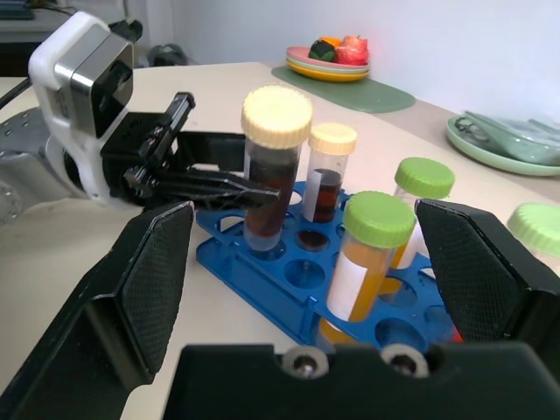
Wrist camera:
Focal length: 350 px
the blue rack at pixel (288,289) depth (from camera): 8.7 inches
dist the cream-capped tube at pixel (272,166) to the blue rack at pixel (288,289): 3.2 inches
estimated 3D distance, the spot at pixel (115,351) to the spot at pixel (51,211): 12.4 inches
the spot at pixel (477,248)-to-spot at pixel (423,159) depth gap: 6.1 inches
